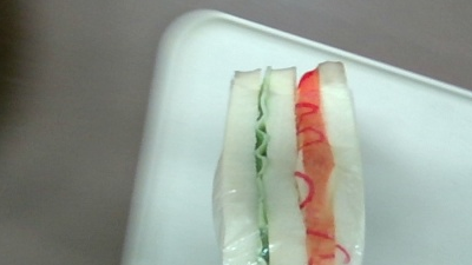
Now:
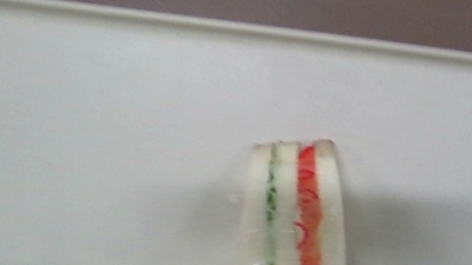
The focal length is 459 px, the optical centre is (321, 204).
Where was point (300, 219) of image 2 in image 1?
moved
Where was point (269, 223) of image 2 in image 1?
moved
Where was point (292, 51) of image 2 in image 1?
[442, 97]
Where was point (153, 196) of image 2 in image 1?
hidden
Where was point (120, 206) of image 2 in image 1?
hidden
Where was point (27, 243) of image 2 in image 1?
[206, 202]
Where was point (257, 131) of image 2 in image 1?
[400, 152]
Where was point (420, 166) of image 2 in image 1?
out of view
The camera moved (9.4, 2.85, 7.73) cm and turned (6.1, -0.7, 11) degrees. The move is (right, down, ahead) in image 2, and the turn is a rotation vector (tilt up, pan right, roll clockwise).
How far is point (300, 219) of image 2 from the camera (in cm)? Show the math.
Match in image 1: it moved, so can't triangulate
Depth ≈ 21.8 cm
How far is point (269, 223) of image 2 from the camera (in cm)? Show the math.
Match in image 1: it moved, so can't triangulate
Depth ≈ 21.6 cm
